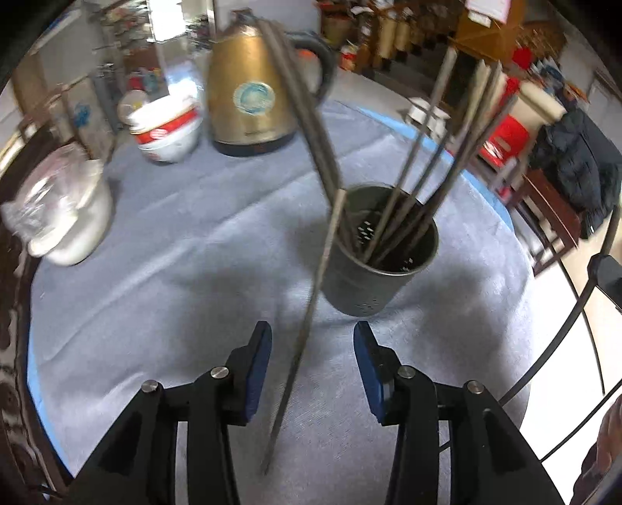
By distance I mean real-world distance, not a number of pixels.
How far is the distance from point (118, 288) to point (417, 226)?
334 mm

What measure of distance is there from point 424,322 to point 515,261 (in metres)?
0.198

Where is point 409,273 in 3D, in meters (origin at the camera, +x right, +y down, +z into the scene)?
(0.062, 0.004, 0.140)

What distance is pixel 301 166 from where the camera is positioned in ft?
1.077

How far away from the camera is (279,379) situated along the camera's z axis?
19.6cm

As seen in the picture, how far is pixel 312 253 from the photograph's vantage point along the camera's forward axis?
0.258 m

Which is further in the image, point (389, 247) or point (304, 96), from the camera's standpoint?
point (389, 247)

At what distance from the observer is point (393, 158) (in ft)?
1.143

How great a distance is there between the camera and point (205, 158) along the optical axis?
34.2 cm

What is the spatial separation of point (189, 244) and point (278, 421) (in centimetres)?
21.7

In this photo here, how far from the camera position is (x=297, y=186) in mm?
307

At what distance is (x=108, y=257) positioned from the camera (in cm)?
25.0

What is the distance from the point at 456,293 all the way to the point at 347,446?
0.656ft

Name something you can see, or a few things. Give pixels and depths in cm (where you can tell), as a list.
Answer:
- plastic-covered white pot (66, 222)
- grey metal holder (380, 273): 13.9 cm
- gold kettle (253, 86): 24.3 cm

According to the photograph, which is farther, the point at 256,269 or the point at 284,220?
the point at 284,220

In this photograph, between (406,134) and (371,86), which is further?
(371,86)

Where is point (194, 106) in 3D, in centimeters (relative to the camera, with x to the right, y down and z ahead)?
(-18.3, -25.3, 28.0)

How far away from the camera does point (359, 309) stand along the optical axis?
206mm
